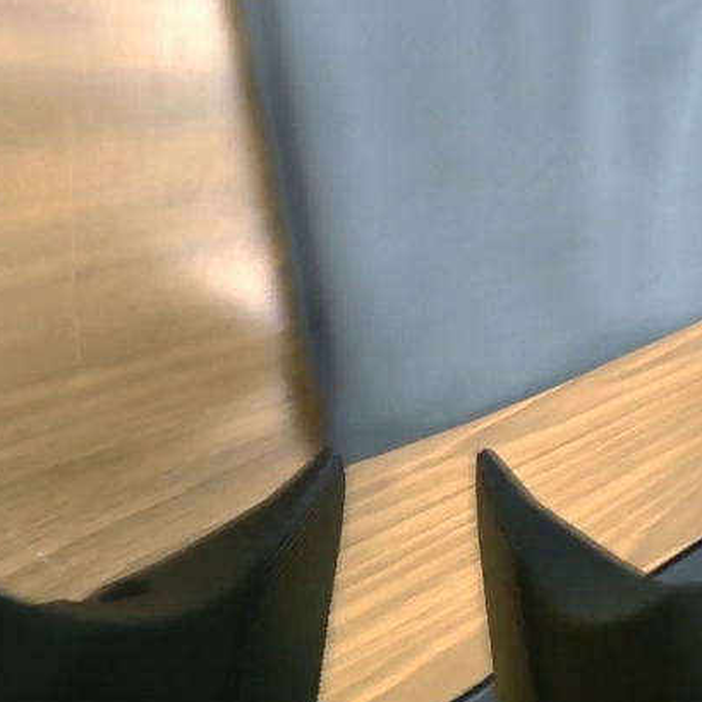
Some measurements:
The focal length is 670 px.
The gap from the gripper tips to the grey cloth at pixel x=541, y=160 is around 4.4 in.
